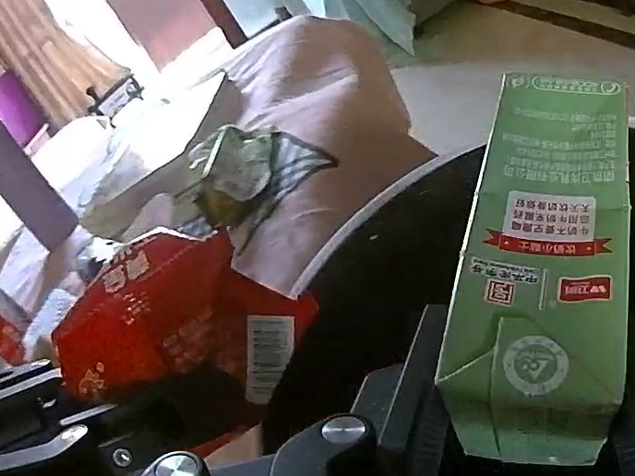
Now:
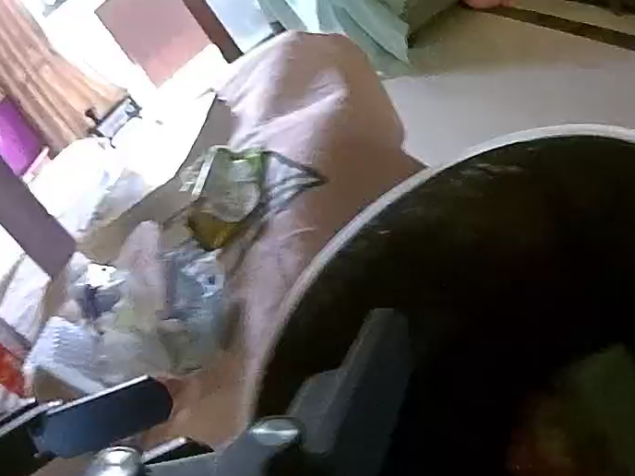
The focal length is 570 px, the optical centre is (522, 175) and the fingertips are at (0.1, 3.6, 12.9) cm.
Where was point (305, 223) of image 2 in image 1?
[319, 203]
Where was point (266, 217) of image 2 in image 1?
[277, 196]
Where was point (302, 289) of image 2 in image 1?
[317, 266]
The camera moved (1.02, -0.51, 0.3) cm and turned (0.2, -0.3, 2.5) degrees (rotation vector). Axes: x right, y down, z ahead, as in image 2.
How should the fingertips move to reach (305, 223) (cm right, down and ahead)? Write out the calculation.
Same point in image 1: (319, 203)
Lens distortion: too large to triangulate
Depth ≈ 31.7 cm
Right of the camera ≈ -12.7 cm
Down from the camera ≈ 2.8 cm
Offset = (right, down, depth) − fingertips = (-12.7, 2.8, 31.7) − (0.1, 3.6, 12.9) = (-12.8, -0.8, 18.8) cm
Between the fingers? no
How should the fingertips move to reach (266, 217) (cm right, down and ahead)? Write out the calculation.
Same point in image 1: (277, 196)
Lens distortion: too large to triangulate
Depth ≈ 33.1 cm
Right of the camera ≈ -16.1 cm
Down from the camera ≈ 2.6 cm
Offset = (right, down, depth) − fingertips = (-16.1, 2.6, 33.1) − (0.1, 3.6, 12.9) = (-16.2, -1.0, 20.2) cm
Between the fingers? no
